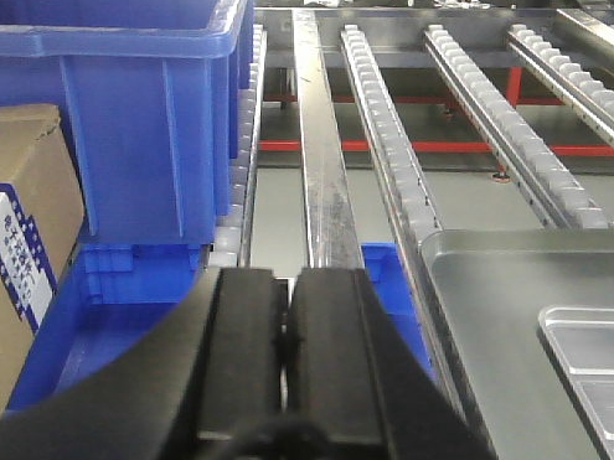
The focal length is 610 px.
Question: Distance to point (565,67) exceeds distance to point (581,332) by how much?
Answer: around 0.484 m

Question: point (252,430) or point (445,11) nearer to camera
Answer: point (252,430)

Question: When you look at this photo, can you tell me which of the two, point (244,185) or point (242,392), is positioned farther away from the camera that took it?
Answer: point (244,185)

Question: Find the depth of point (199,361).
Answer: around 0.085 m

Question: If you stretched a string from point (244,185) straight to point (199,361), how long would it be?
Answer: around 0.468 m

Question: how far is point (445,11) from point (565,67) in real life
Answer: around 0.273 m

